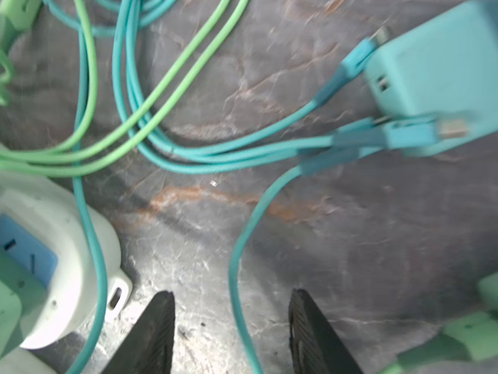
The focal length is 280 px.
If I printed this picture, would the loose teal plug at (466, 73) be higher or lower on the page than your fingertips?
higher
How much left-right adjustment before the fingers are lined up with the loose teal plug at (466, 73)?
7.9 cm right
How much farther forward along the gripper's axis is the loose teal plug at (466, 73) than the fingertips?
3.6 cm
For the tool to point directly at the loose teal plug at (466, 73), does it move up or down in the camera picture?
up
